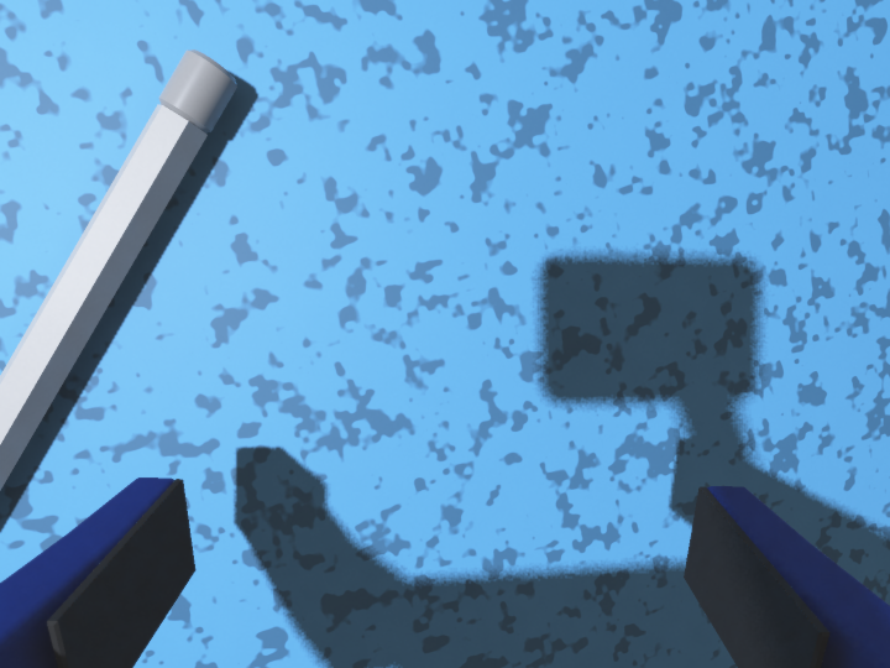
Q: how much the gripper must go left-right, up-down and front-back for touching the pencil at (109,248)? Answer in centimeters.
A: left by 6.7 cm / up by 5.1 cm / forward by 2.0 cm
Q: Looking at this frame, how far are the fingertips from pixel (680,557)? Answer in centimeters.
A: 8.9 cm
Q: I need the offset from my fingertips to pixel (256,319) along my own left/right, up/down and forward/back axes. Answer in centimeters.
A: left by 4.3 cm / up by 3.3 cm / forward by 3.2 cm
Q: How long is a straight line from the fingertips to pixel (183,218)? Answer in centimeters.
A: 8.7 cm
